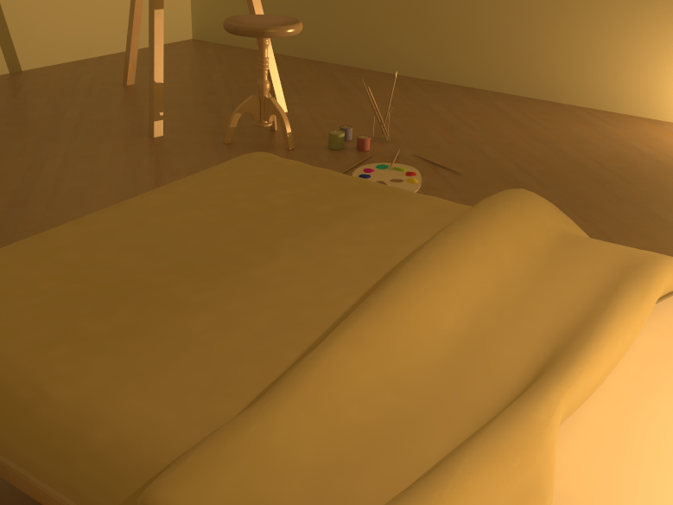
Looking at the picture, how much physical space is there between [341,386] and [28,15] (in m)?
4.34

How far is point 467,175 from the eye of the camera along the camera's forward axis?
326 centimetres

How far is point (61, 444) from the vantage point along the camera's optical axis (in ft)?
3.42

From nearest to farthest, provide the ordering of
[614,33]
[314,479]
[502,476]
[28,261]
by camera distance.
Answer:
[502,476] < [314,479] < [28,261] < [614,33]

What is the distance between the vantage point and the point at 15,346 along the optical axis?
120 cm

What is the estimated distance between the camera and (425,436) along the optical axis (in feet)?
3.43

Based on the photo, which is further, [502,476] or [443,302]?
[443,302]

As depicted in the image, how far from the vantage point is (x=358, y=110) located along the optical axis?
4146mm

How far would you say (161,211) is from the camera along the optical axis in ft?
5.60

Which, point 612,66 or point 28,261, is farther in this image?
point 612,66

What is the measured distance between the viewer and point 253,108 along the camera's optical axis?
3508 millimetres

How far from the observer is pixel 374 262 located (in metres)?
1.52

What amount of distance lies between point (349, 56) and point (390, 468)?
4.44 meters

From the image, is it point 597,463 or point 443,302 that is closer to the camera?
point 597,463

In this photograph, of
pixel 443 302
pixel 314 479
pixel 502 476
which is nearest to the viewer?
pixel 502 476

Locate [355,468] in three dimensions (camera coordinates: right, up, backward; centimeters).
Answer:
(2, -28, -98)

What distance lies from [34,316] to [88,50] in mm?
4215

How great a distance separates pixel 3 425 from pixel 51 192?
1980 mm

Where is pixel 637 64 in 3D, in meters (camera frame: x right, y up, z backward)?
(1.63, 1.02, -4.14)

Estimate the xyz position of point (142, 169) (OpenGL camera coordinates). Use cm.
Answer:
(-81, 35, -319)

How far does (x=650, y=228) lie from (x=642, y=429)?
1.85 m

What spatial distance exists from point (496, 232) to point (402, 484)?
707 millimetres

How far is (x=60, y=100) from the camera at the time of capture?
4109mm
